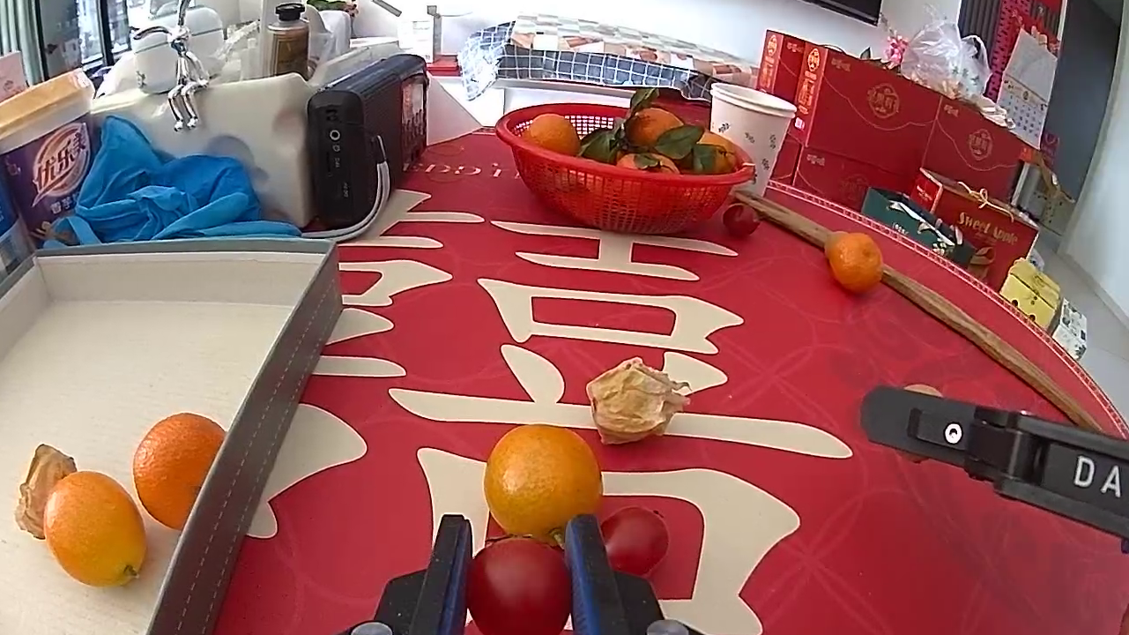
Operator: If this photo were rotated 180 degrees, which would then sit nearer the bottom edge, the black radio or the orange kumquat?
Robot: The black radio.
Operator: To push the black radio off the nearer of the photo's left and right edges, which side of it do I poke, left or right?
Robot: Right.
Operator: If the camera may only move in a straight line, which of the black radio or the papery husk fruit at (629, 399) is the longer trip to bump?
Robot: The black radio.
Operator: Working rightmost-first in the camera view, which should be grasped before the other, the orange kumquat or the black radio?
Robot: The orange kumquat.
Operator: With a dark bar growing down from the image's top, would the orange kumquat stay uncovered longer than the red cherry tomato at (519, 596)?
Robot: No.
